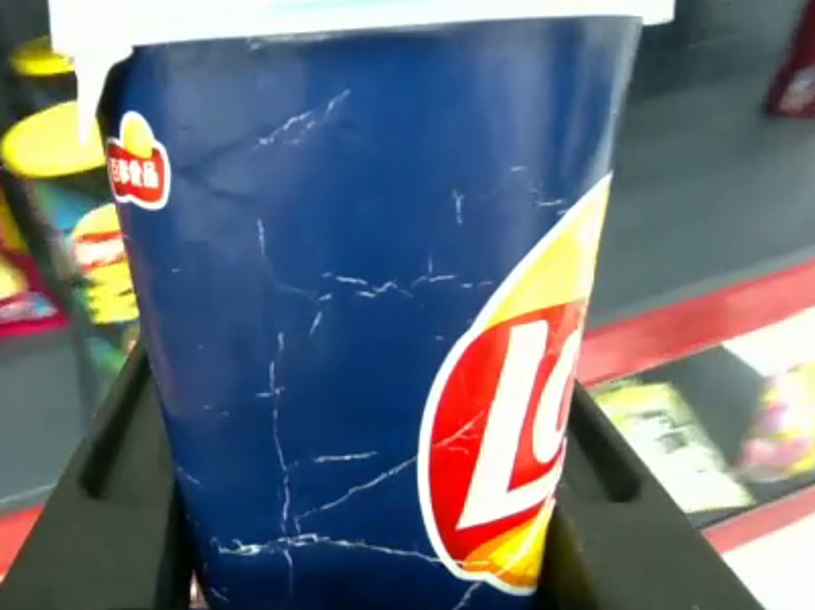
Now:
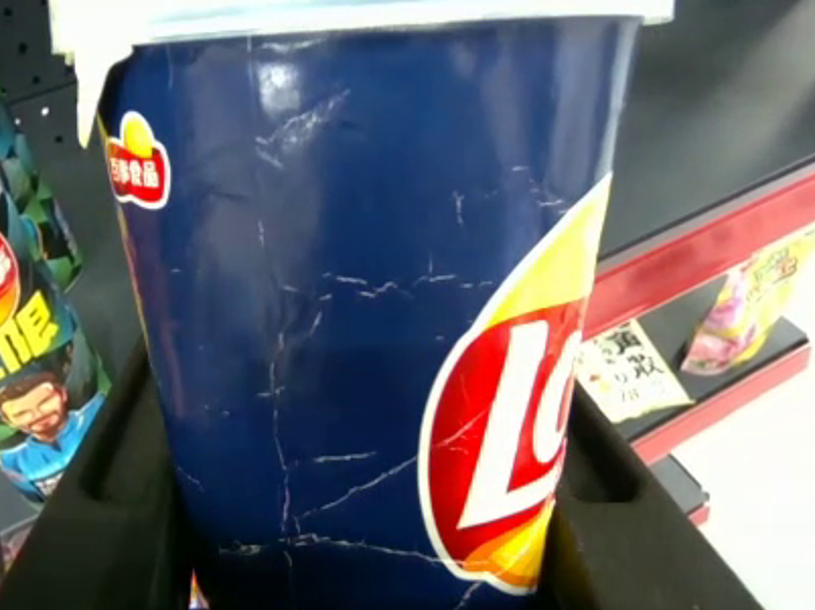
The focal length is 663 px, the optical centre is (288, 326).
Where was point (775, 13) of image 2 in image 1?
[793, 138]
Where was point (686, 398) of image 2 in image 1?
[740, 499]
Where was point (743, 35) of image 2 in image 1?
[766, 154]
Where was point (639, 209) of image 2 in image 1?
[661, 276]
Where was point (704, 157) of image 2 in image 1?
[723, 242]
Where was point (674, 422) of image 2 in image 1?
[727, 524]
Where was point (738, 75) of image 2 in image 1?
[760, 184]
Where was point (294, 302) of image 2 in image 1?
moved
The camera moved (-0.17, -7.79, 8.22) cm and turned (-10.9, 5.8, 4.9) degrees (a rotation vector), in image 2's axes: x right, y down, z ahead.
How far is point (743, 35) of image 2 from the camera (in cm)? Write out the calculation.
Same point in image 1: (766, 154)
Lens distortion: small
Corrected for the turn = (766, 154) rotated by (10.9, -5.8, -4.9) degrees = (680, -12)
Shift in x = 680 − 743 = -63 px
Pixels from centre = 680 − 288 = 392 px
Depth = (focal length × move right − pixels from centre × move ahead) / shift = (663 × (-0.17) − 392 × 8.22) / (-63) = (-112.71 − 3222.24) / (-63) = -3334.95 / (-63) = 52.9 cm
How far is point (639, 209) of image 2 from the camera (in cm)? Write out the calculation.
Same point in image 1: (661, 276)
Lens distortion: small
Corrected for the turn = (661, 276) rotated by (10.9, -5.8, -4.9) degrees = (578, 123)
Shift in y = 123 − 209 = -86 px
Pixels from centre = 123 − 326 = -203 px
Depth = (focal length × move down − pixels from centre × move ahead) / shift = (663 × (-7.79) − (-203) × 8.22) / (-86) = (-5164.77 − (-1668.66)) / (-86) = -3496.11 / (-86) = 40.7 cm
